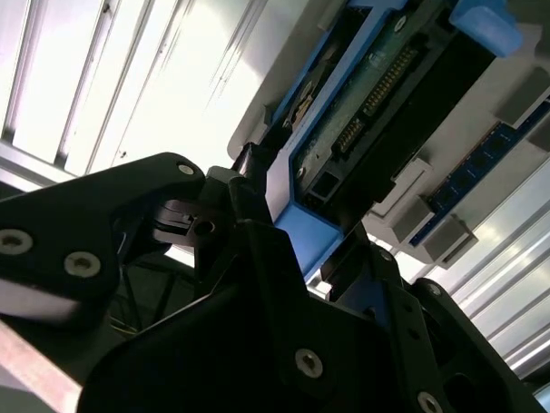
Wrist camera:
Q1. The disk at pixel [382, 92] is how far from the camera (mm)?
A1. In this image, the depth of the disk at pixel [382, 92] is roughly 103 mm.

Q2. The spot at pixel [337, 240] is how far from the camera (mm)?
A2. In this image, the depth of the spot at pixel [337, 240] is roughly 118 mm.

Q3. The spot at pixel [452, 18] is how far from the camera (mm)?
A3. In this image, the depth of the spot at pixel [452, 18] is roughly 87 mm.

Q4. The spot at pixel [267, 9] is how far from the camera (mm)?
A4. In this image, the depth of the spot at pixel [267, 9] is roughly 227 mm.

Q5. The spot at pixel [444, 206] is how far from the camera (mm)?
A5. In this image, the depth of the spot at pixel [444, 206] is roughly 266 mm.

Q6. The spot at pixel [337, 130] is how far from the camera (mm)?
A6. In this image, the depth of the spot at pixel [337, 130] is roughly 115 mm.

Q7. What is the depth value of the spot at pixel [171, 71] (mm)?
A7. From the lens, the spot at pixel [171, 71] is about 247 mm away.

